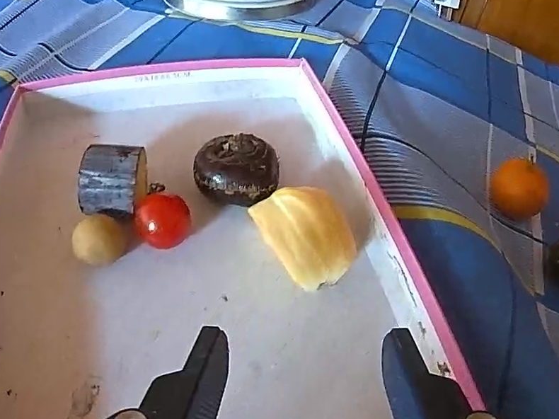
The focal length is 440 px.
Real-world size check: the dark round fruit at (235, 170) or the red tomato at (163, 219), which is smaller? red tomato
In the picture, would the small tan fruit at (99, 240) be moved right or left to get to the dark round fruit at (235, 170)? right
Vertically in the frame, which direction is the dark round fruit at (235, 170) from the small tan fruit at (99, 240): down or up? up
